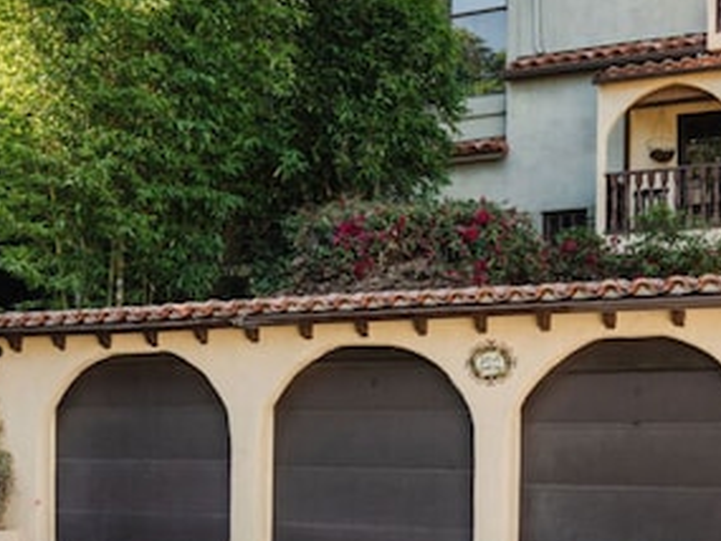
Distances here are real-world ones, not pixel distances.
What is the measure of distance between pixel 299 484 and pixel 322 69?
21.5ft

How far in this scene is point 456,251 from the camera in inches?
641

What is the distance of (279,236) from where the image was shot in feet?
61.5

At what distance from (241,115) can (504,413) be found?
6.10 metres

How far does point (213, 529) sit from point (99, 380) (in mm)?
2126

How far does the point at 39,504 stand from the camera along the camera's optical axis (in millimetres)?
15450

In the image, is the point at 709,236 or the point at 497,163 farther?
the point at 497,163

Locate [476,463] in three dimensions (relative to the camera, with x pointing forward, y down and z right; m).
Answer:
(12.95, 1.74, 1.05)

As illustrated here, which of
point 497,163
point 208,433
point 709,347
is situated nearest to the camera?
point 709,347

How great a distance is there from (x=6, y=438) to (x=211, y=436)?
2.53 m

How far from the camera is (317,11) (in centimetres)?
1876

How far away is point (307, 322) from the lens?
1375cm

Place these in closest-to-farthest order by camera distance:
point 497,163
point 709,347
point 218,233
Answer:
point 709,347 < point 218,233 < point 497,163

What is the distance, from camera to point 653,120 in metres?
21.4

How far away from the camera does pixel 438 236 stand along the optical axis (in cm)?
1629

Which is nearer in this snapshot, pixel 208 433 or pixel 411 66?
pixel 208 433

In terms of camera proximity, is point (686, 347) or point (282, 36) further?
point (282, 36)

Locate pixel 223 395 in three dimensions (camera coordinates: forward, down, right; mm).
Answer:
(14416, 1249, -1361)

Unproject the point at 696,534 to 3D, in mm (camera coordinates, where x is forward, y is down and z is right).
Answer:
(12027, 2225, 2834)

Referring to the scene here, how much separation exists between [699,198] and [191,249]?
719 centimetres

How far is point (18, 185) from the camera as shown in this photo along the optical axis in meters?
16.3

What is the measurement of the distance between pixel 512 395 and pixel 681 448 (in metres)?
1.58

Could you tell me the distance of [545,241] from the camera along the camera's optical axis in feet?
62.1
